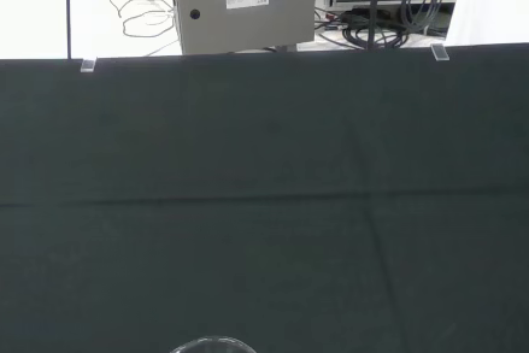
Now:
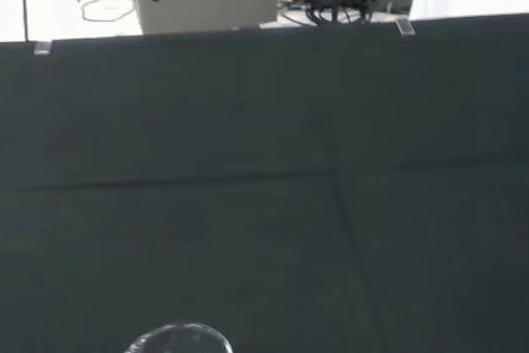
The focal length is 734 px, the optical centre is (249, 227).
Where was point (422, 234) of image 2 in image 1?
[450, 258]
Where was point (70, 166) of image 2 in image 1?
[111, 181]
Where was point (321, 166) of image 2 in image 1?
[353, 188]
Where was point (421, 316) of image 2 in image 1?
[447, 338]
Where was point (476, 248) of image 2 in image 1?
[504, 274]
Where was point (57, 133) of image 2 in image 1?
[99, 149]
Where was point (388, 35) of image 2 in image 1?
[422, 60]
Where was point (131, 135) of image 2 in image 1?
[170, 153]
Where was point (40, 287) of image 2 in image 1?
[80, 297]
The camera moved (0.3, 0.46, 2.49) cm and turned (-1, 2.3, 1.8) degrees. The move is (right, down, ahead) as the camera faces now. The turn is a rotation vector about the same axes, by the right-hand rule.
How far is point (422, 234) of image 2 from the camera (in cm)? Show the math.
In image 1: (450, 258)
Lens distortion: small
With the camera's turn undone = (450, 258) rotated by (1, -2.3, -1.8) degrees = (419, 239)
Parallax in y = 239 − 234 = 5 px, too small to triangulate
Estimated depth ≈ 70.8 cm
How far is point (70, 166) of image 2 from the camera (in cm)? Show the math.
In image 1: (111, 181)
Lens distortion: small
With the camera's turn undone = (111, 181) rotated by (1, -2.3, -1.8) degrees = (78, 173)
Parallax in x = 78 − 70 = 8 px, too small to triangulate
Estimated depth ≈ 79.0 cm
